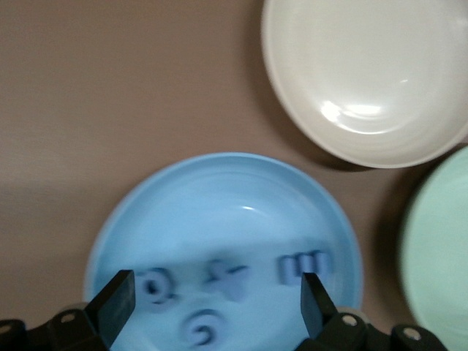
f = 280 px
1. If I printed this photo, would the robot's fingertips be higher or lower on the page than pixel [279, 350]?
higher
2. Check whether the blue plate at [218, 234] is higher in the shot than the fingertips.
yes
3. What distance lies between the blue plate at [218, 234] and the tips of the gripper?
6.0 cm
